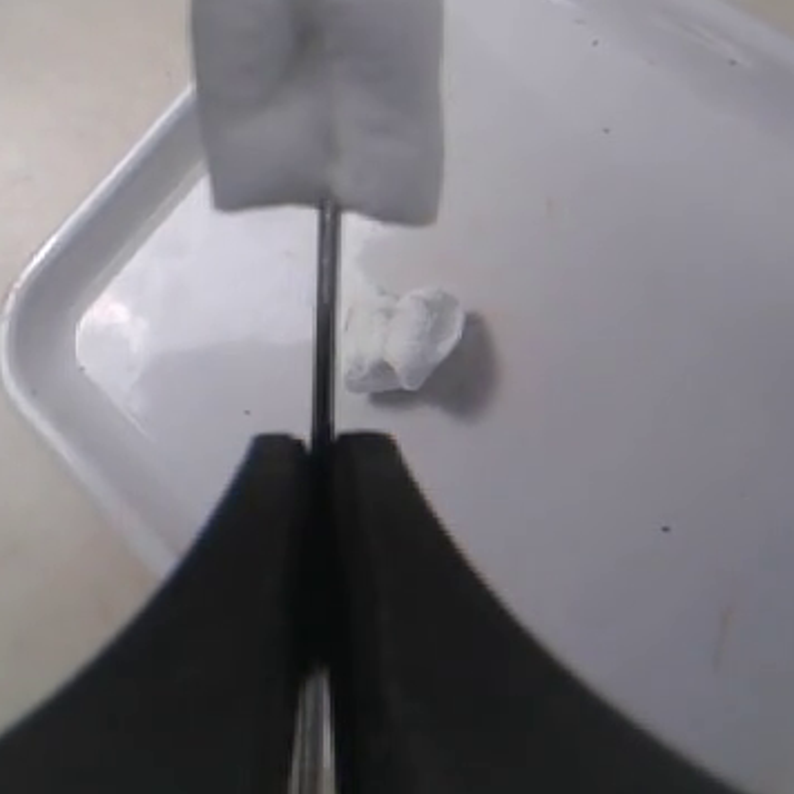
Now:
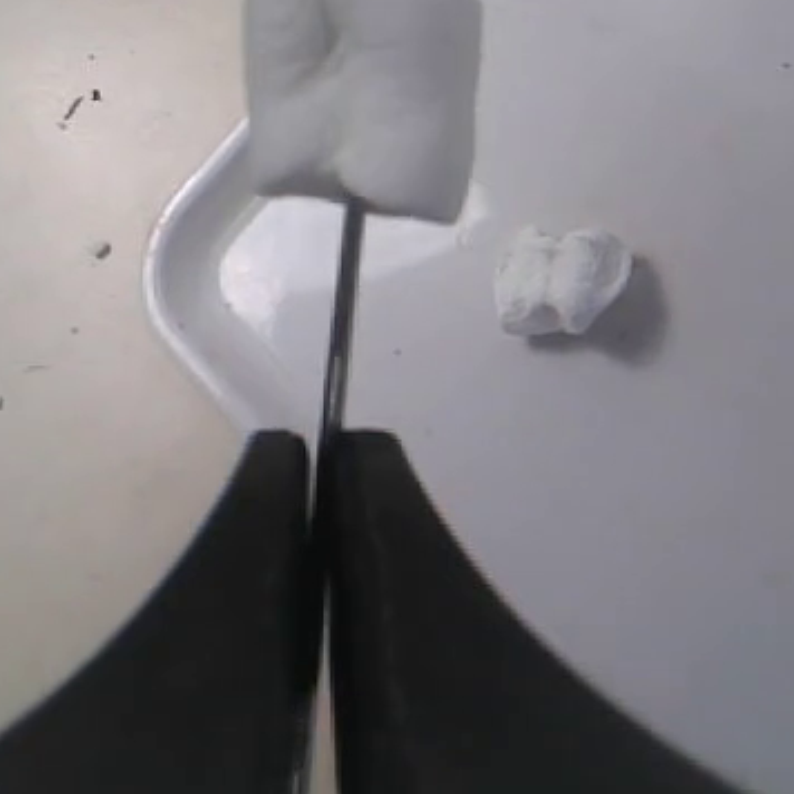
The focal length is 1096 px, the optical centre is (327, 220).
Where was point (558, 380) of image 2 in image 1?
[399, 437]
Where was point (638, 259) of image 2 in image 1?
[472, 317]
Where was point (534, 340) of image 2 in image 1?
[374, 397]
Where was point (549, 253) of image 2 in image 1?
[388, 312]
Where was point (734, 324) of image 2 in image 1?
[562, 379]
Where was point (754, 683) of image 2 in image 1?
hidden
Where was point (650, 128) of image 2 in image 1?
[485, 190]
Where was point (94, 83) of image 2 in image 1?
out of view
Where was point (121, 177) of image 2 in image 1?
out of view
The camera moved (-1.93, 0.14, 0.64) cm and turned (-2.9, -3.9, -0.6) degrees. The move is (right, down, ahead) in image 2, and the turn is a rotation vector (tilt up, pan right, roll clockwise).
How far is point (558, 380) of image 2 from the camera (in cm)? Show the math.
In image 1: (399, 437)
Lens distortion: small
Without the rotation = (399, 437) rotated by (2.9, 3.9, 0.6) degrees = (471, 382)
Disparity in x = 471 - 558 = -87 px
Pixels from centre = 471 - 327 = 144 px
Depth = (focal length * move right - pixels from centre * move ahead) / disparity = (1096 * (-1.93) - 144 * 0.64) / (-87) = (-2115.28 - 92.16) / (-87) = -2207.44 / (-87) = 25.4 cm
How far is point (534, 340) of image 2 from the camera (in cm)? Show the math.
In image 1: (374, 397)
Lens distortion: small
Without the rotation = (374, 397) rotated by (2.9, 3.9, 0.6) degrees = (447, 342)
Disparity in x = 447 - 534 = -87 px
Pixels from centre = 447 - 327 = 120 px
Depth = (focal length * move right - pixels from centre * move ahead) / disparity = (1096 * (-1.93) - 120 * 0.64) / (-87) = (-2115.28 - 76.8) / (-87) = -2192.08 / (-87) = 25.2 cm
